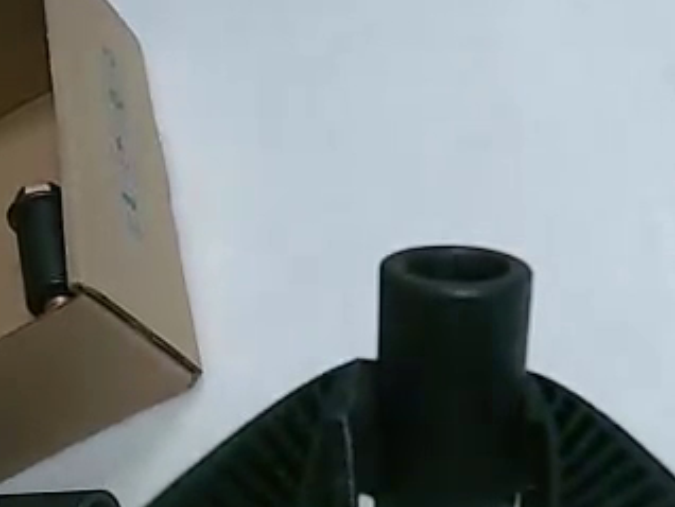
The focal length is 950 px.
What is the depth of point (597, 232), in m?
0.26
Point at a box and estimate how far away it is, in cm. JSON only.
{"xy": [100, 215], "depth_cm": 25.5}
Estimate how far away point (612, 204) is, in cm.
25.9
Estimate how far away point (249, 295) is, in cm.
28.2
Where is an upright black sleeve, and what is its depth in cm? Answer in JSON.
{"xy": [453, 363], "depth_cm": 12.3}
